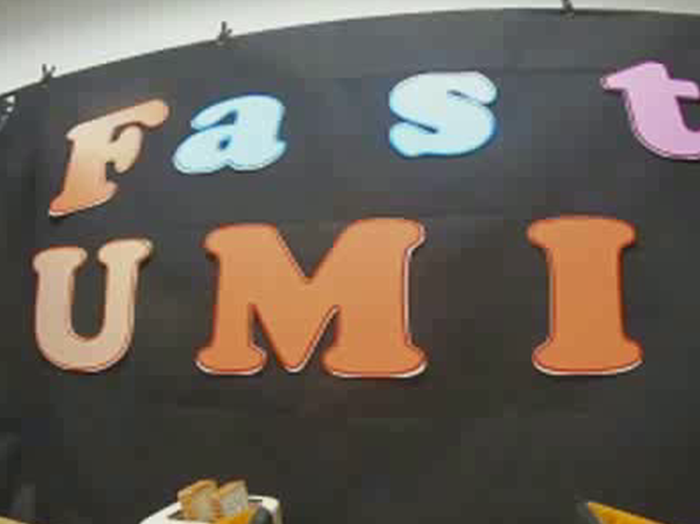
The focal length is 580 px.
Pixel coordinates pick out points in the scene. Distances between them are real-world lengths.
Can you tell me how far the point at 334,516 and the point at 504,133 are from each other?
2.311ft

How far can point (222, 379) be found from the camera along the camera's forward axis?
0.842 metres

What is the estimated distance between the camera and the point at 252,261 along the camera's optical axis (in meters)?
0.879

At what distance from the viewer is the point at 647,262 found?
0.761m

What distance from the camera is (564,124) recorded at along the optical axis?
2.795 feet

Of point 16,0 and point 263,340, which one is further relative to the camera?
point 16,0

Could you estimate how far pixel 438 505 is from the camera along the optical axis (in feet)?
2.358

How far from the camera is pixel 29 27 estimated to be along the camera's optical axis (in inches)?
55.09

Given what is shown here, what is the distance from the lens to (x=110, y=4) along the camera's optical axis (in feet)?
4.544

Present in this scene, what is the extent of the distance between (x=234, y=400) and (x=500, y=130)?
624 mm

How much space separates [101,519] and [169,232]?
22.28 inches

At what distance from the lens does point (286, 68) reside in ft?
3.251

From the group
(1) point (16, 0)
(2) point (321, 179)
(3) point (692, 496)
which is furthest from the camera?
(1) point (16, 0)

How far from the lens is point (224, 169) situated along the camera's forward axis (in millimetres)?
948

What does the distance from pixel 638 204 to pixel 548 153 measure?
0.165 meters

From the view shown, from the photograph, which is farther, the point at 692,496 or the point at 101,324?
the point at 101,324

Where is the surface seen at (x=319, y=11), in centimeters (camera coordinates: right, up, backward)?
(-8.7, 70.9, -130.9)

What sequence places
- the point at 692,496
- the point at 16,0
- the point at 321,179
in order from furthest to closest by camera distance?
1. the point at 16,0
2. the point at 321,179
3. the point at 692,496

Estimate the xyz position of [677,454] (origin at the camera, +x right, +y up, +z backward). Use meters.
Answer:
(0.453, -0.301, -0.672)

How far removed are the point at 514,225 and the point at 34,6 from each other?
1622 millimetres

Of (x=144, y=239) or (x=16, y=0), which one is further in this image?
(x=16, y=0)

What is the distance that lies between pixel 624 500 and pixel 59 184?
115.2cm

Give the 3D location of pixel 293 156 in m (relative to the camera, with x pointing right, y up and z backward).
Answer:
(-0.093, 0.196, -0.925)
